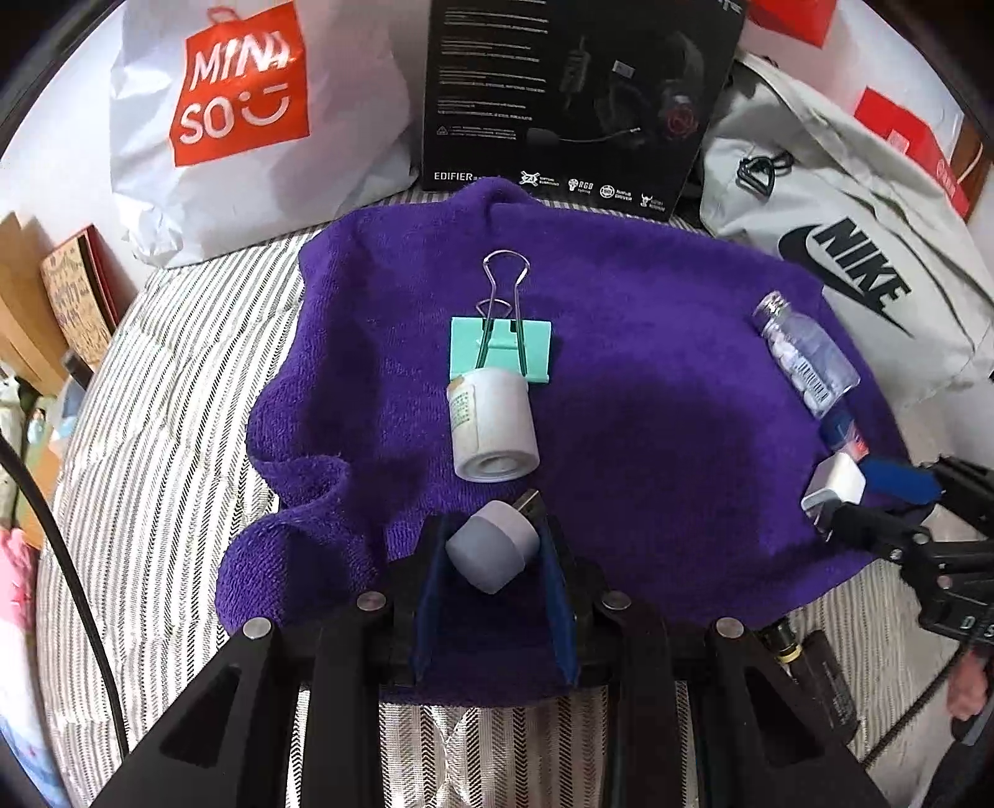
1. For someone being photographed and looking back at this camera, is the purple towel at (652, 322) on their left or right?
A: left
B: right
A: left
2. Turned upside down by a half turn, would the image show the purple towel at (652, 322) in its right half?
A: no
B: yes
A: no
